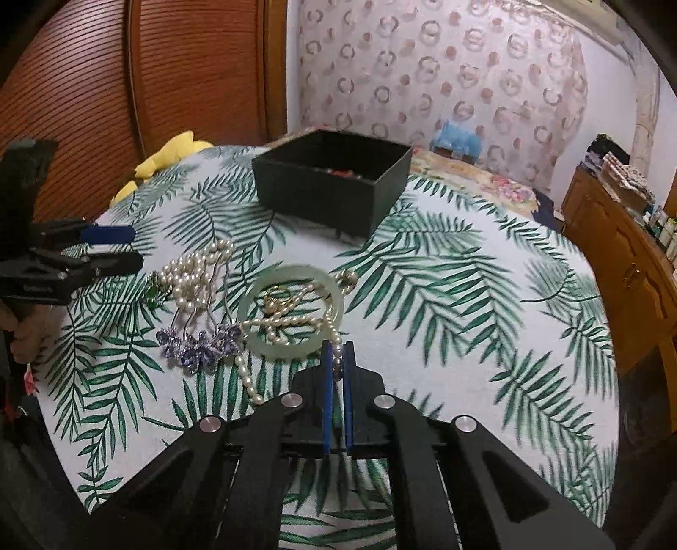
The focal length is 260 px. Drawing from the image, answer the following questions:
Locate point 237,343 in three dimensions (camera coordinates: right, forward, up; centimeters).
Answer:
(-6.0, 14.7, -3.5)

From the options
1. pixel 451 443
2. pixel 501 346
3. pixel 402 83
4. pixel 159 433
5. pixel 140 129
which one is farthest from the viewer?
pixel 402 83

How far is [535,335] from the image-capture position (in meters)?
0.160

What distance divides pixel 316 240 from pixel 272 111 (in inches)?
55.91

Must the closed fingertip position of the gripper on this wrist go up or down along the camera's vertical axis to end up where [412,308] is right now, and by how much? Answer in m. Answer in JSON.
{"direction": "up", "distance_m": 0.020}

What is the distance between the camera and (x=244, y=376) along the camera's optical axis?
141mm

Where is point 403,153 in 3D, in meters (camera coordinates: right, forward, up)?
(0.076, 0.268, 0.153)

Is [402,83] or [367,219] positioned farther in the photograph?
[402,83]

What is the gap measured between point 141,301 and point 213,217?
0.399 ft

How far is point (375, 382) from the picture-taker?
9.1cm

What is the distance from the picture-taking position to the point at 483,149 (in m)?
1.549

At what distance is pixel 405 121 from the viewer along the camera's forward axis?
67.00 inches

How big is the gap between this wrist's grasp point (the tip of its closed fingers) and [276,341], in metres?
0.050

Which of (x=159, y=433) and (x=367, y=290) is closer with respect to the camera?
(x=159, y=433)

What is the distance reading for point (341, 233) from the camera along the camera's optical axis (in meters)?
0.235

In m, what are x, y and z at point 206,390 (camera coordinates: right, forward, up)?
(-0.079, 0.135, -0.063)

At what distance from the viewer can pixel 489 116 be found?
1369 millimetres

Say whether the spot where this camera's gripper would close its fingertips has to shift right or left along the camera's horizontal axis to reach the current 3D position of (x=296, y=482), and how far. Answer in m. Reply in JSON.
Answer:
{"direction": "left", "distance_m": 0.022}

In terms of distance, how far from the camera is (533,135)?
124.3 cm

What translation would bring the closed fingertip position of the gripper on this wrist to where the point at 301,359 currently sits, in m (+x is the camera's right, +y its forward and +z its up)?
(-0.023, 0.023, -0.008)

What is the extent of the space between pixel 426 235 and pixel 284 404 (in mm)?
211

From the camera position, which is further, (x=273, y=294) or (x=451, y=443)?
(x=273, y=294)

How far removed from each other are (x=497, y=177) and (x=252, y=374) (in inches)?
57.22

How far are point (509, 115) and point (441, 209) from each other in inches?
74.45

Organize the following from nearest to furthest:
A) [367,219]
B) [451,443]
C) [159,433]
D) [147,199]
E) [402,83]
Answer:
[451,443] < [159,433] < [367,219] < [147,199] < [402,83]

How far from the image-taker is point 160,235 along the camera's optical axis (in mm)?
237

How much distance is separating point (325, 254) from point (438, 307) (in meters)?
0.101
